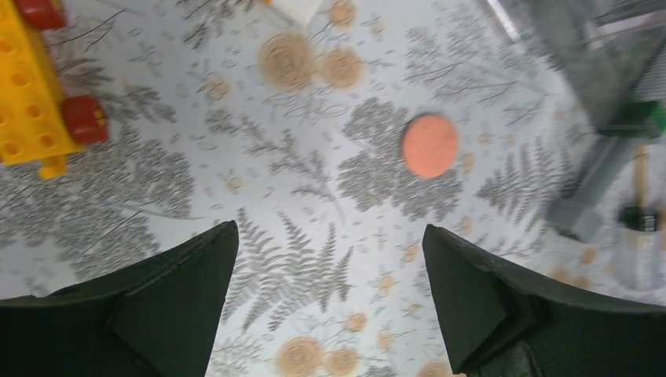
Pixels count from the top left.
Forward gap along the gripper's axis between gripper tips and the yellow toy? Report lengths in inches. Round it. Around 3 in forward.
Approach-axis distance from fingertips to the coral-pink round disc, please. Report lengths in inches. Round it. Still 5 in.
What lateral offset separates the coral-pink round disc from the gripper's fingertips? Report lengths in inches. Round it. Close to 3 in right.
need to line the fingers up with the yellow toy, which way, left or right? I'd say left.
